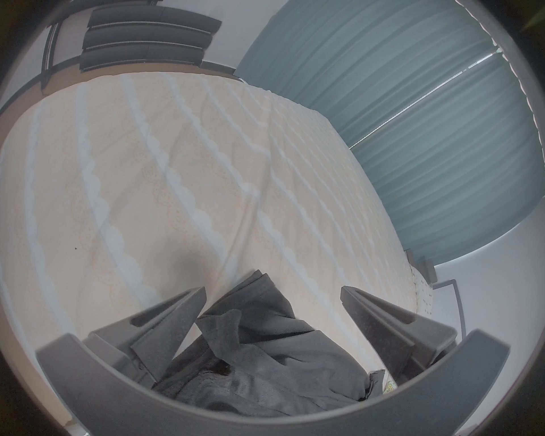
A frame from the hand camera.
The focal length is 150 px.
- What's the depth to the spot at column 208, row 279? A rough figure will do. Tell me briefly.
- Roughly 12 cm from the viewpoint.
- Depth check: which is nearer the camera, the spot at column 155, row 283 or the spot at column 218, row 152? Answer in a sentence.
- It's the spot at column 155, row 283.
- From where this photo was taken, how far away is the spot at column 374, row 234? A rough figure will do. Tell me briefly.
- About 49 cm.
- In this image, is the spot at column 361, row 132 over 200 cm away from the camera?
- No.
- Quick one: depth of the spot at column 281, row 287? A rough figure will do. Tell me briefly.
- About 16 cm from the camera.
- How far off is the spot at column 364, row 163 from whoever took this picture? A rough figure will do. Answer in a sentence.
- I'd say 119 cm.
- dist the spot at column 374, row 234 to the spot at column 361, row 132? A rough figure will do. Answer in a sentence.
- It comes to 111 cm.
